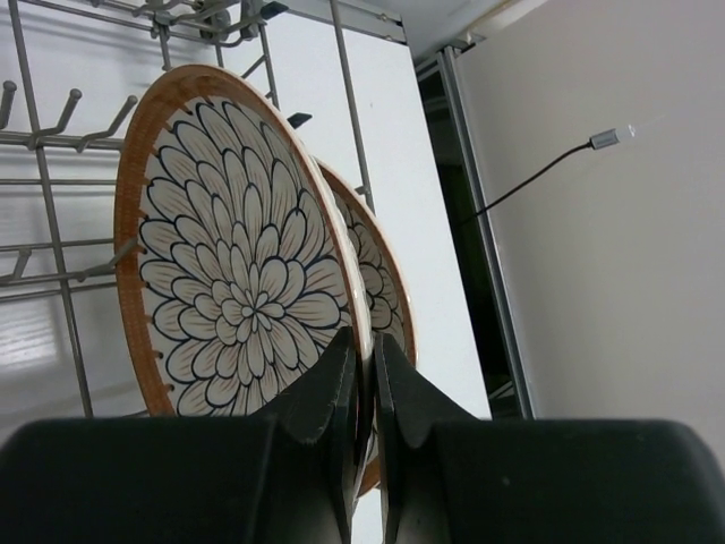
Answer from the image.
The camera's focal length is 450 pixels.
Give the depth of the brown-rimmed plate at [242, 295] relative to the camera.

About 209 mm

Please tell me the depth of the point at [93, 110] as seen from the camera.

About 321 mm

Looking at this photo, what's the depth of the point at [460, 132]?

About 803 mm

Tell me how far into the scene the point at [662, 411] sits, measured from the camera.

About 664 mm

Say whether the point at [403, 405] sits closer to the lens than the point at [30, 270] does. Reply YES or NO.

YES

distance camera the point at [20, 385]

About 272 mm

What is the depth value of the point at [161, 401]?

About 248 mm

